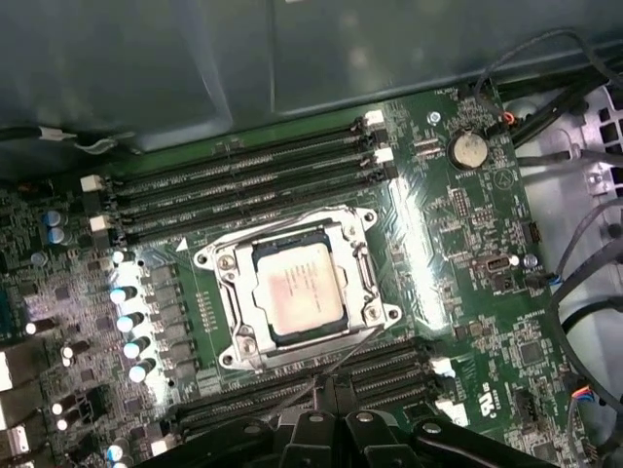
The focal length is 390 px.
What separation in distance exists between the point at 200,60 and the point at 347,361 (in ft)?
0.529

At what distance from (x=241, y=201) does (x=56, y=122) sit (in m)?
0.090

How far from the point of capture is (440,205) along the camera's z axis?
222 mm

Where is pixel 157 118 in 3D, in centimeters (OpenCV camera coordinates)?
(-7.1, -5.5, 17.8)

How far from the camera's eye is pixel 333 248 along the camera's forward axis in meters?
0.209

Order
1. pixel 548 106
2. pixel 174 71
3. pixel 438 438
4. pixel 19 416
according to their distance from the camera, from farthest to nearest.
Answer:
1. pixel 548 106
2. pixel 19 416
3. pixel 174 71
4. pixel 438 438

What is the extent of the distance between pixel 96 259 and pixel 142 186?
0.149 ft

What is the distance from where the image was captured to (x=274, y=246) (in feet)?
0.684

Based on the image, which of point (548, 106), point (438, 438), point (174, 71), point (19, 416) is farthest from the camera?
point (548, 106)

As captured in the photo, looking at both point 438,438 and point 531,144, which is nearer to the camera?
point 438,438

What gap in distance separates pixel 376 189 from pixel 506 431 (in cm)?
15.9

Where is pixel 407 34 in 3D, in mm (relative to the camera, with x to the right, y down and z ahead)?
(39, -82, 155)

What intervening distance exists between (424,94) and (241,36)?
0.434 feet

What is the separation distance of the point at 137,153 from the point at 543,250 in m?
0.238

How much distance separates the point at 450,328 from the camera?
0.220 metres

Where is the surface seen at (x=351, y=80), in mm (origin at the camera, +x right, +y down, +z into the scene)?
(21, -77, 187)

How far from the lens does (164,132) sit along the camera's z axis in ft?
0.647

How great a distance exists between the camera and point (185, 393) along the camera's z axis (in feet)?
0.674

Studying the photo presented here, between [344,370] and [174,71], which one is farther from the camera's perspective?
[344,370]

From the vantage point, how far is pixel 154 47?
123 millimetres

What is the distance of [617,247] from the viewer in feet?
0.571

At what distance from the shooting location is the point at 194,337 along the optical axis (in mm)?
207

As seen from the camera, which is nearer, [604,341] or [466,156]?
[466,156]
